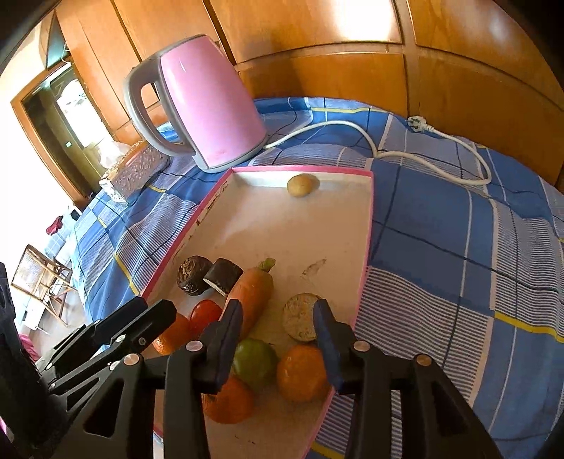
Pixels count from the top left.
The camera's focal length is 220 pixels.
distance from camera to the green fruit seen at (255,362) (cm)? Answer in a sentence. The green fruit seen at (255,362) sits 13 centimetres from the camera.
Find the real distance, not the image one, between pixel (149,153) and the green fruit seen at (255,362). Answer in cm. Answer in a sentence. Going straight from pixel (149,153) to the green fruit seen at (255,362) covers 53 centimetres.
How far off is pixel (117,136) from whoever took this picture (cm)? Answer in a sentence. Looking through the camera, pixel (117,136) is about 95 centimetres away.
